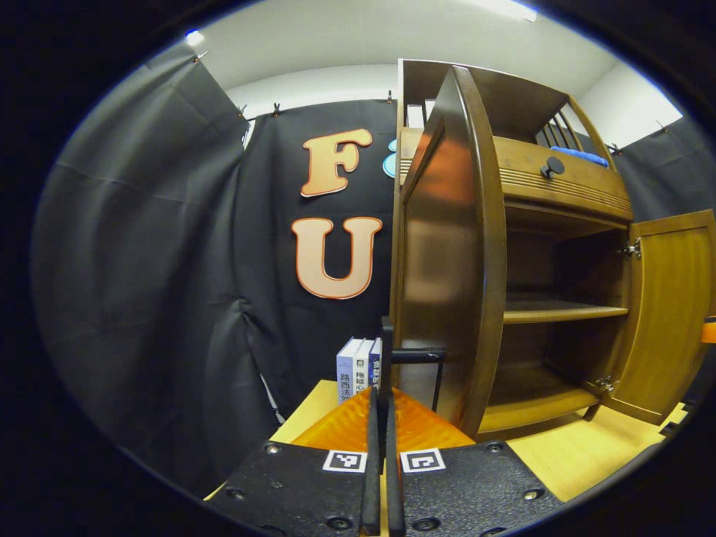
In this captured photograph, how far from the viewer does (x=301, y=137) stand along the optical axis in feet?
2.86

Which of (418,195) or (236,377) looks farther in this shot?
(236,377)

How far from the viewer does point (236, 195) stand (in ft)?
2.88

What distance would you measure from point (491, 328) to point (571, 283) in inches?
28.38

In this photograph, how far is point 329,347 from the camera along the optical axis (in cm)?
87.9

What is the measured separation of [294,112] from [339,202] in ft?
2.19

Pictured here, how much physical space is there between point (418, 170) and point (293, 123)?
978mm

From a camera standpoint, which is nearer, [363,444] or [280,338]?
[363,444]

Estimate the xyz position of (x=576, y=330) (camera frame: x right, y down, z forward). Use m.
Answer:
(0.651, 0.211, 0.470)

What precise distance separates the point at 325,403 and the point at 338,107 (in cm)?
129.4

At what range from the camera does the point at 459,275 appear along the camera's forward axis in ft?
0.49

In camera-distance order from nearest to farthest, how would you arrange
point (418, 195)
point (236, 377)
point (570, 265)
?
1. point (418, 195)
2. point (570, 265)
3. point (236, 377)

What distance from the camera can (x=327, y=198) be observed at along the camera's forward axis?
822mm

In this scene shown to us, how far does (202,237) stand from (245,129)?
0.67m

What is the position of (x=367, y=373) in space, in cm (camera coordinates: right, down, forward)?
(1.5, 25.4, 46.7)

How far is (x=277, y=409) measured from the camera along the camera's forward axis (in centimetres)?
87.4

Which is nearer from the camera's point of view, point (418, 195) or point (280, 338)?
point (418, 195)

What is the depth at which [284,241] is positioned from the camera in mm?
887

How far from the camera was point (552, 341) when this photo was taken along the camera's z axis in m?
0.59

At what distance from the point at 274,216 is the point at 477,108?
892mm

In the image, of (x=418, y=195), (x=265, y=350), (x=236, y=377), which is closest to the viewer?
(x=418, y=195)

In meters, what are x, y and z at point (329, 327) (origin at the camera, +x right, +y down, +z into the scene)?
(-0.111, 0.252, 0.869)

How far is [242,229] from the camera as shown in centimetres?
87.4
